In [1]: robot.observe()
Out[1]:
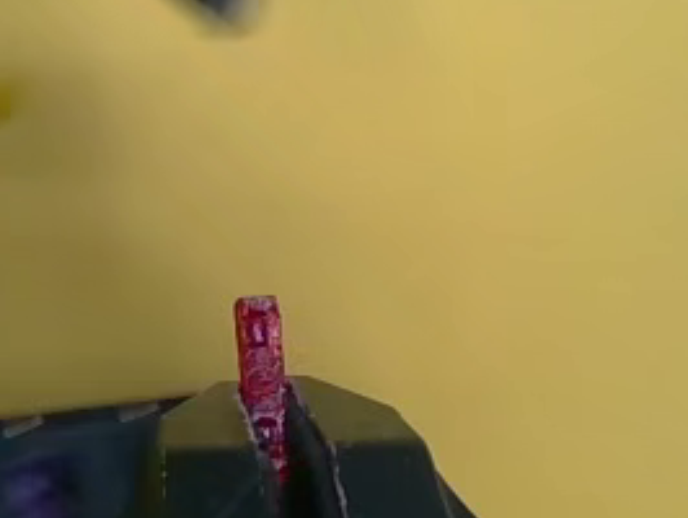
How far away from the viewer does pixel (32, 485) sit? Measured from the camera, pixel (32, 485) is 0.147 m away.
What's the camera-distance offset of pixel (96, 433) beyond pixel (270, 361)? Seen from the camera, pixel (96, 433) lies further off than pixel (270, 361) by about 0.060 m.
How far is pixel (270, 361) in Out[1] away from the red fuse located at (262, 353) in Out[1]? In the real scene, pixel (270, 361) in Out[1] and the red fuse located at (262, 353) in Out[1] are separated by 0.001 m, point to point.
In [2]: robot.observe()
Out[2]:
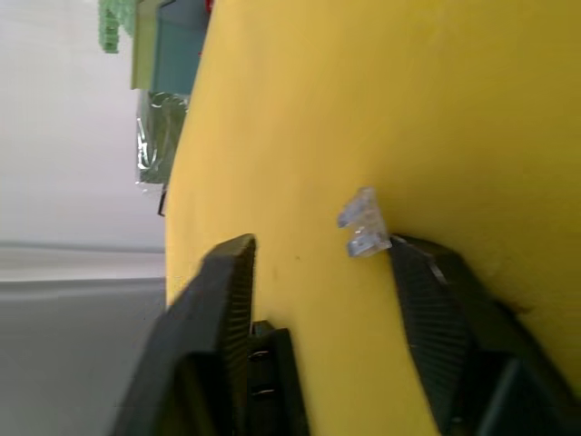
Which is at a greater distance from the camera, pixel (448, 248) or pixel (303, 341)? Between pixel (448, 248) and pixel (303, 341), the object deeper in the scene is pixel (303, 341).
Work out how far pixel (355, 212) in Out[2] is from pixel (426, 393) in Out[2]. Measured point to point, pixel (355, 212) in Out[2] and pixel (426, 393) in Out[2] are 0.048 m apart.
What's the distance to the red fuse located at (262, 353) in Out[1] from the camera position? The z-distance from the camera to the red fuse located at (262, 353) in Out[1] is 0.095 m.
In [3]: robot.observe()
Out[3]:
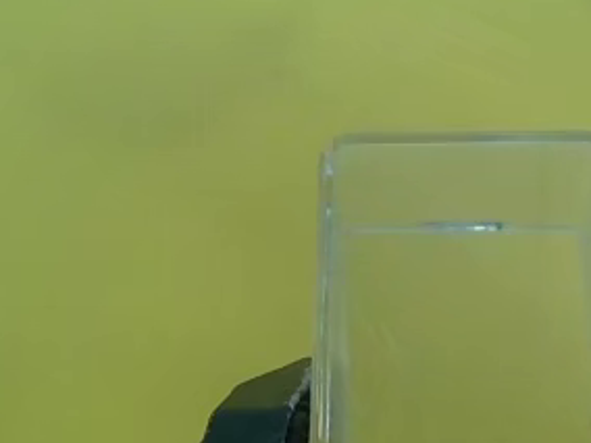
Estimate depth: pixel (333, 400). Seen from the camera, pixel (333, 400) lies at a depth of 0.083 m.
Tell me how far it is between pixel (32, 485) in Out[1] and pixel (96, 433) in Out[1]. The distance from pixel (32, 485) in Out[1] to pixel (96, 433) in Out[1] is 0.013 m.
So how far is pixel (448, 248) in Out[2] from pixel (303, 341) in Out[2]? The Euclidean distance from pixel (448, 248) in Out[2] to pixel (303, 341) in Out[2] measures 0.079 m.
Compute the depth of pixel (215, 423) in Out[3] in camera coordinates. Seen from the camera, pixel (215, 423) in Out[3] lies at a depth of 0.076 m.
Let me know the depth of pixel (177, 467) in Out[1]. Pixel (177, 467) in Out[1] lies at roughly 0.073 m from the camera.
